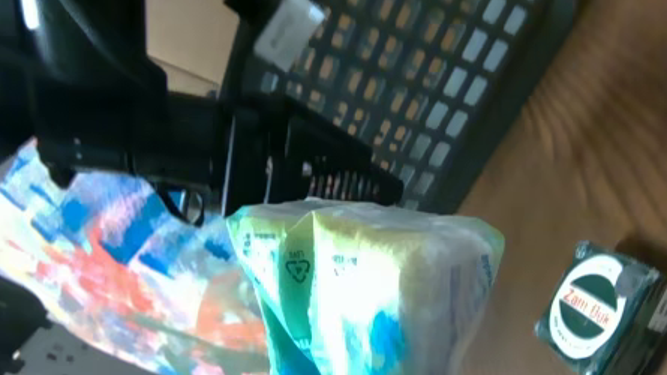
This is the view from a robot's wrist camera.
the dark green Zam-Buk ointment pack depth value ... 23.6 cm.
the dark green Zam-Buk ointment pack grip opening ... 6.1 cm.
